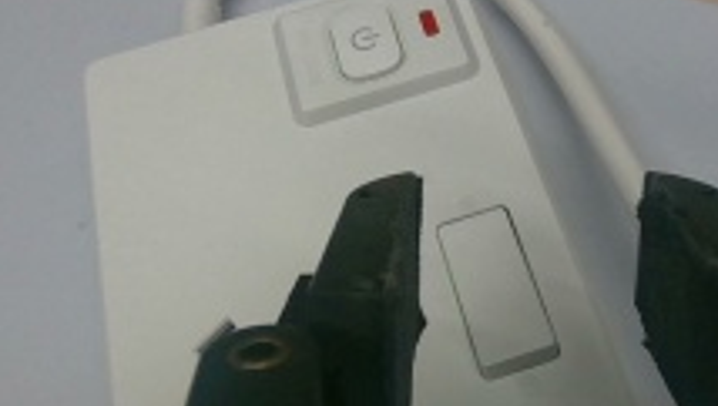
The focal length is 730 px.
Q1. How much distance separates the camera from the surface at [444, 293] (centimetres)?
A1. 12.9 centimetres.

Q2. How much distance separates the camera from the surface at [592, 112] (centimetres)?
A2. 15.1 centimetres.

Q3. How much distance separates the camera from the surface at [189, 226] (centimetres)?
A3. 14.6 centimetres.

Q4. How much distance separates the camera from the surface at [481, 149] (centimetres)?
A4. 13.9 centimetres.

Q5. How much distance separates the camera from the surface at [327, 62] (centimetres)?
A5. 15.2 centimetres.

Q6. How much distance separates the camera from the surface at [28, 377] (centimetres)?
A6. 16.8 centimetres.

